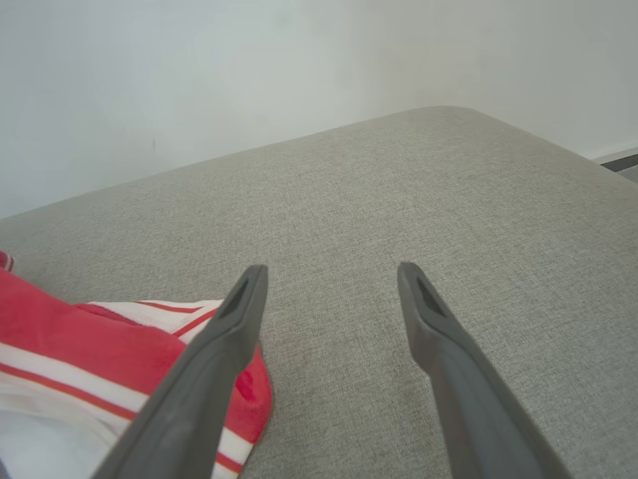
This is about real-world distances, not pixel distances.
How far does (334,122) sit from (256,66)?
157 millimetres

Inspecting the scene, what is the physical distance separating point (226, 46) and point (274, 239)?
0.42m

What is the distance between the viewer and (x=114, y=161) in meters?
0.58

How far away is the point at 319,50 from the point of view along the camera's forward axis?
55.2cm

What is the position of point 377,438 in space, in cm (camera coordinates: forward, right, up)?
(13.5, 2.6, -8.8)

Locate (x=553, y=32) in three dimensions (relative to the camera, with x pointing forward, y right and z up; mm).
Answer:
(597, 447, 396)

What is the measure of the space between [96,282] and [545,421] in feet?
0.94

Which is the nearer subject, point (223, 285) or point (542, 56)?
point (223, 285)

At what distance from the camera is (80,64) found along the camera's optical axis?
50.6 cm

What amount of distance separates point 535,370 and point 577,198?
0.16 metres

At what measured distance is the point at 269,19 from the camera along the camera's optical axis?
52.0 centimetres

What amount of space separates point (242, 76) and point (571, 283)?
1.792ft

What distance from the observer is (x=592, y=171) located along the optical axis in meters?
0.27

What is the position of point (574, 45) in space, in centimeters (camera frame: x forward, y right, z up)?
(61.6, 50.6, 38.7)

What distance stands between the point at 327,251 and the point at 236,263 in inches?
2.54

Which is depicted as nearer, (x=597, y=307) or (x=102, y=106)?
(x=597, y=307)

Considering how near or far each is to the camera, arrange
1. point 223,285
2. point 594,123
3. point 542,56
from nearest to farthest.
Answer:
point 223,285 → point 542,56 → point 594,123

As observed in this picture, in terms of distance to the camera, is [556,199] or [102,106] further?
[102,106]

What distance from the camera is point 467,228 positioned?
0.22 m

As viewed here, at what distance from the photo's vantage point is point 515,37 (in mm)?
591

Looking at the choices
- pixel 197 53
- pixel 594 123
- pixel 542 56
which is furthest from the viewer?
pixel 594 123

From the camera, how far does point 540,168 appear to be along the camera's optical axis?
273mm

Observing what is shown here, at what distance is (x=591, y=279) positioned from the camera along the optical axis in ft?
0.56
